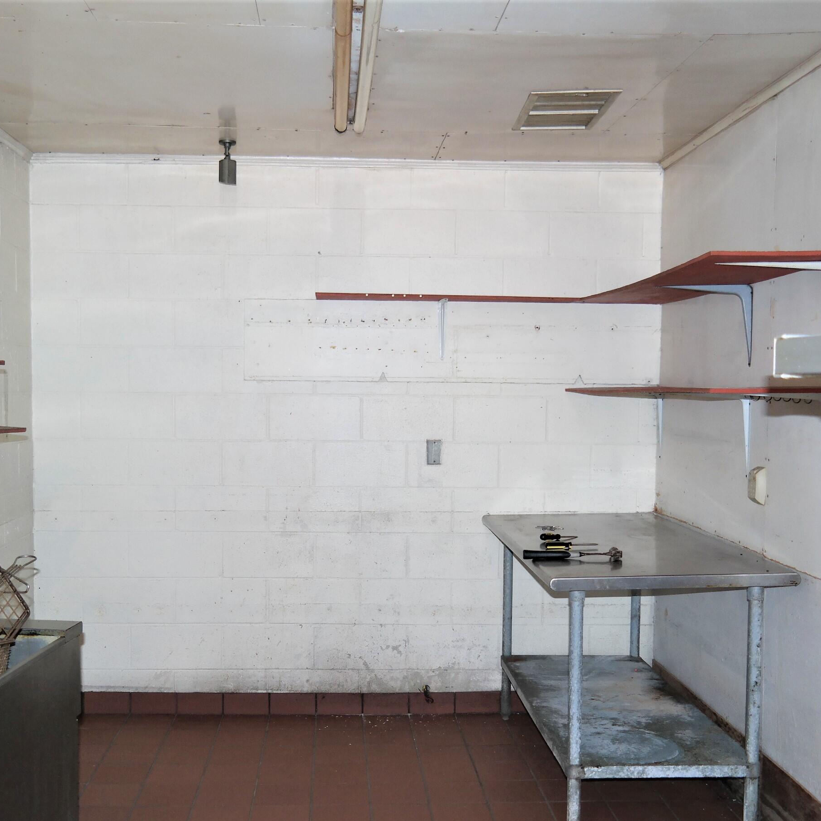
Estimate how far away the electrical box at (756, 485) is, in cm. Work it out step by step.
Edge pixels: (758, 466), (758, 504)
Physical span ≈ 12.9 cm
Span in pixels = 504 - 466 = 38 px
Focal length ≈ 1010 px
Depth = focal length × physical span / span in pixels = 1010 × 12.9 / 38 = 342.9 cm
